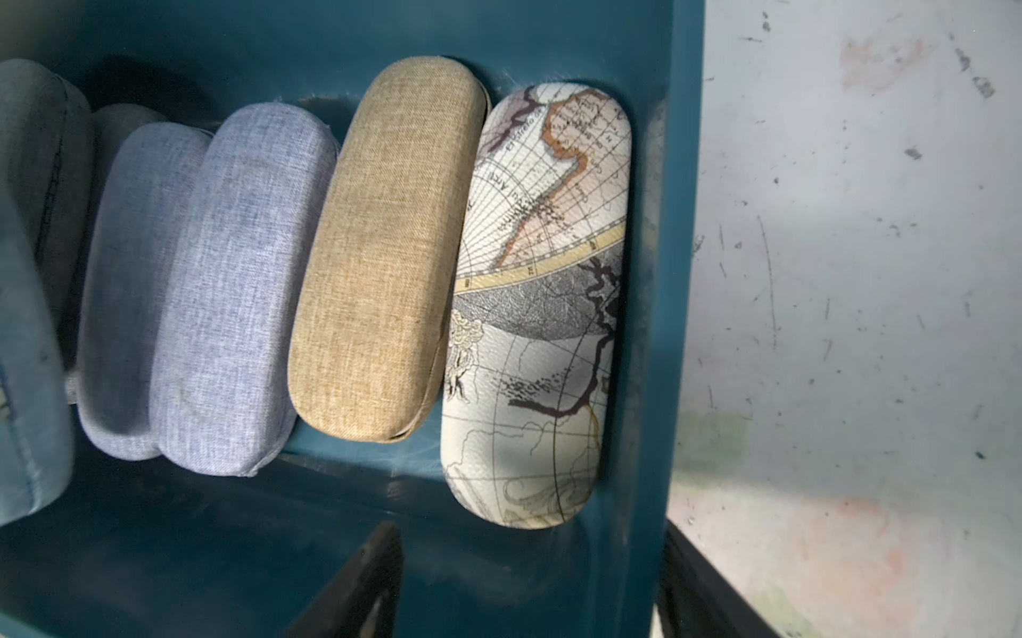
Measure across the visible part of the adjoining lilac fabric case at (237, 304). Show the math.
True span: about 15.6 cm
Endpoints: (211, 473), (269, 104)
Span in pixels = sqrt((269 - 211)^2 + (473 - 104)^2) = 374 px
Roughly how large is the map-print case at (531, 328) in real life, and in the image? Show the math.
True span: about 15.5 cm
Endpoints: (511, 526), (558, 83)
Span in pixels = sqrt((558 - 511)^2 + (526 - 83)^2) = 445 px
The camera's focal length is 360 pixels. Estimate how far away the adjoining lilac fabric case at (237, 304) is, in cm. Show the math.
Depth = focal length * true span / span in pixels = 360 * 15.6 / 374 = 15.0 cm
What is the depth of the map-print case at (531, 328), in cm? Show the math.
Depth = focal length * true span / span in pixels = 360 * 15.5 / 445 = 12.5 cm
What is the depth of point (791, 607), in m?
0.131
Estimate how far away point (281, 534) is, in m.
0.160
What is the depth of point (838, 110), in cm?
14.5
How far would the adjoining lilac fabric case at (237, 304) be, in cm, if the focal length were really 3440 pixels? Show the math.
Depth = focal length * true span / span in pixels = 3440 * 15.6 / 374 = 143.5 cm
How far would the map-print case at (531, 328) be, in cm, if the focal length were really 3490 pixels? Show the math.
Depth = focal length * true span / span in pixels = 3490 * 15.5 / 445 = 121.6 cm
